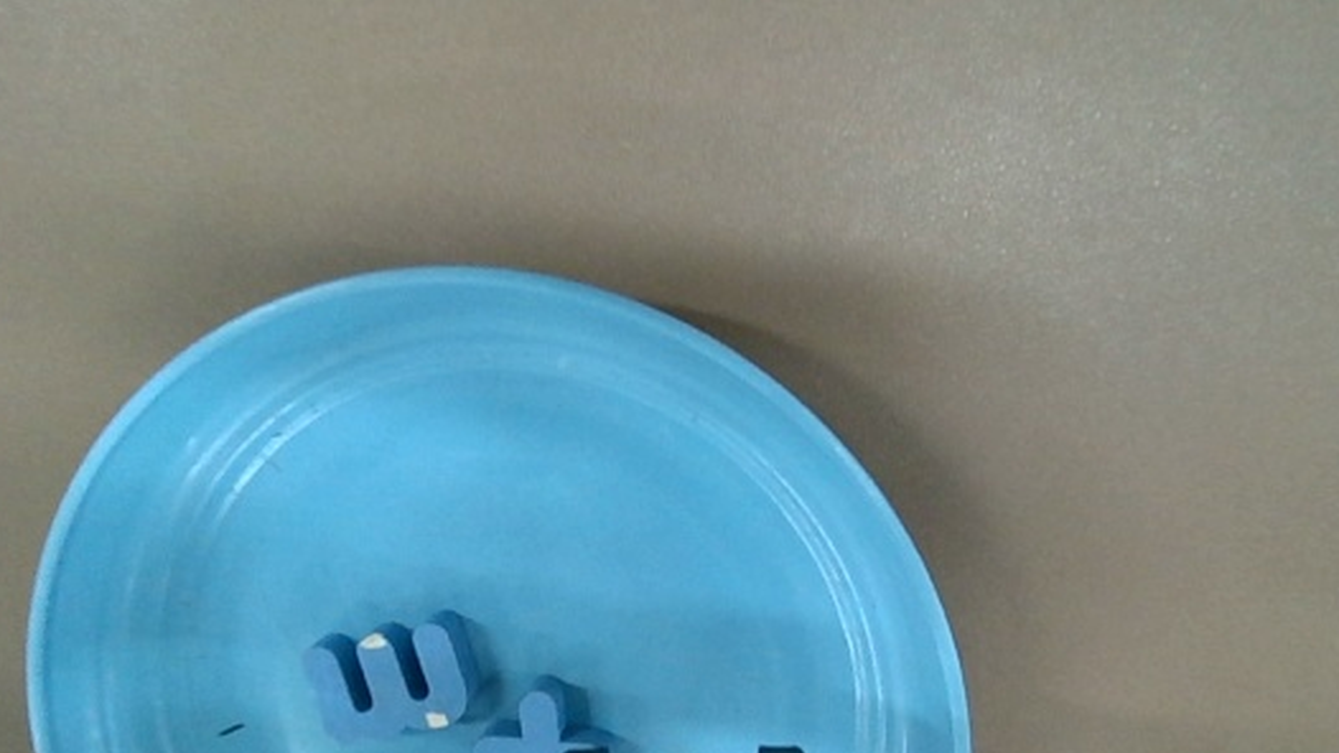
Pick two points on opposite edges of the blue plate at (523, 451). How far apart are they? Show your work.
Actual size ≈ 18.3 cm
Edges: (31, 640), (918, 559)
Size in pixels = √((918 - 31)² + (640 - 559)²) = 891 px
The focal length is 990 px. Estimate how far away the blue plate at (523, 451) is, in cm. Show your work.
Depth = focal length × actual size / size in pixels = 990 × 18.3 / 891 = 20.3 cm
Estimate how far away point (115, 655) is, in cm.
21.4
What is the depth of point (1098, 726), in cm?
21.1
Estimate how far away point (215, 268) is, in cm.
21.0
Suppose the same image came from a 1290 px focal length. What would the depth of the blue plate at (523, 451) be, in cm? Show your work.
Depth = focal length × actual size / size in pixels = 1290 × 18.3 / 891 = 26.5 cm
